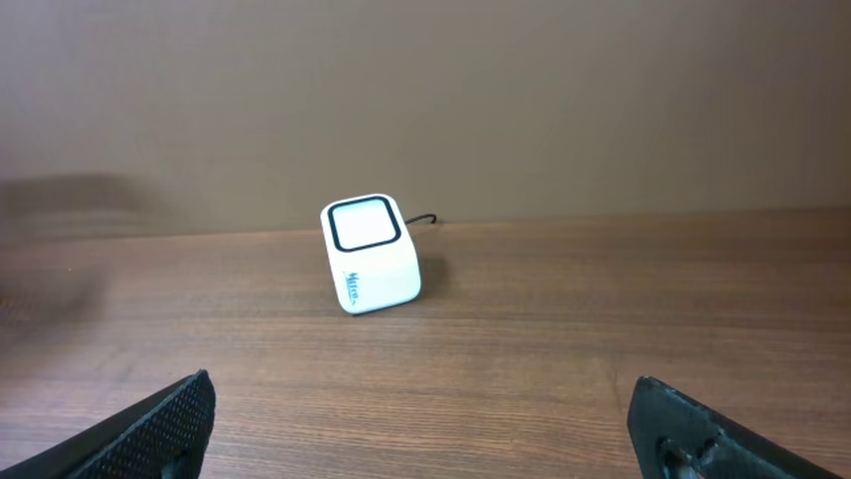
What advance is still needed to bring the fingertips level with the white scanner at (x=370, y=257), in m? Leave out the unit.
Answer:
0.322
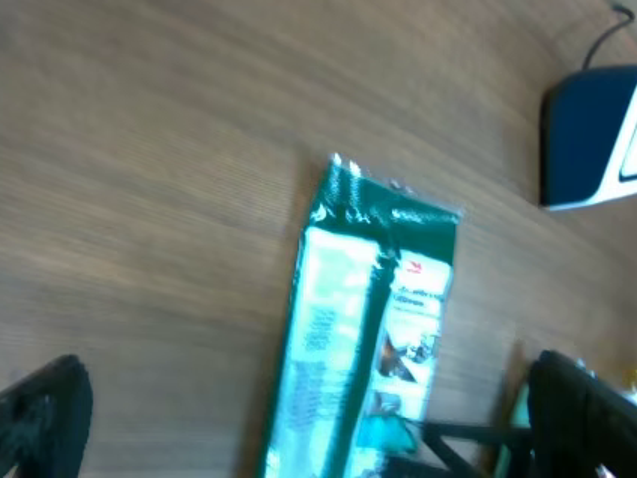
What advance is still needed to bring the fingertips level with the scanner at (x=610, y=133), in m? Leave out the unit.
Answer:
0.284
